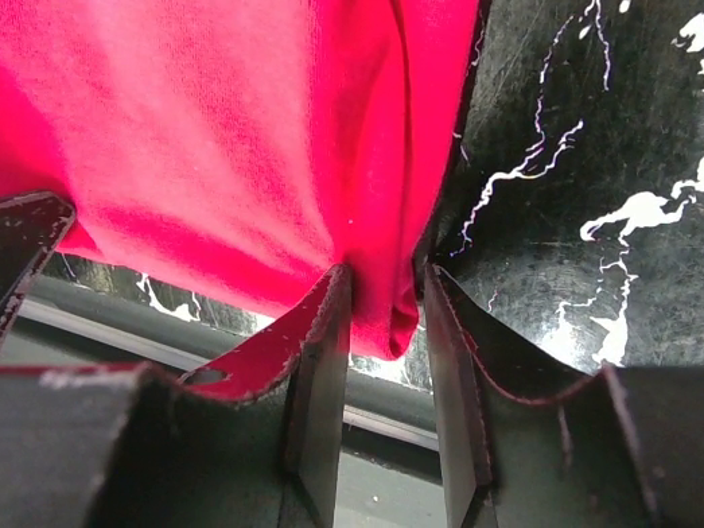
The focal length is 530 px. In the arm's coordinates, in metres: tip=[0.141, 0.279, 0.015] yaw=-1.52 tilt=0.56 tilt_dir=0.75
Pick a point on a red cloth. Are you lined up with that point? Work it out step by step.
Red cloth: at (218, 62)
Where the gripper would land: (386, 279)
Offset right in the image ~ -0.041 m
Offset up in the image ~ 0.059 m
Image right, in the arm's axes = (cos(yaw), sin(yaw)) = (cos(-1.52), sin(-1.52)) = (0.051, -0.999)
Image up, in the arm's axes = (-sin(yaw), cos(yaw)) = (0.999, 0.051)
Move = offset right * image right + offset up * image up = -0.041 * (0.051, -0.999) + 0.059 * (0.999, 0.051) = (0.057, 0.044) m
Target = tip + move = (0.141, 0.279) + (0.057, 0.044) = (0.198, 0.323) m
Length of the move = sqrt(0.057**2 + 0.044**2) = 0.072 m
Lined up (within 0.02 m)? 0.072 >= 0.02, so no
